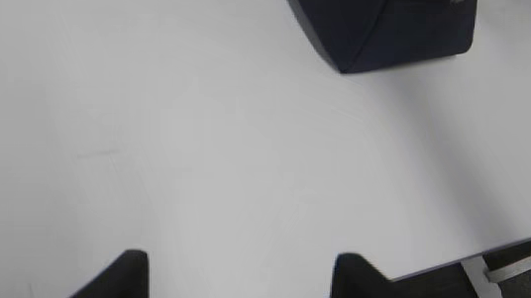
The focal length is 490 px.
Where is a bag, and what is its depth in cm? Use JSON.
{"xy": [379, 9], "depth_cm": 42.7}
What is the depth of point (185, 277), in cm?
33.6
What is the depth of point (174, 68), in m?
0.429
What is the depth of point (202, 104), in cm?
41.2
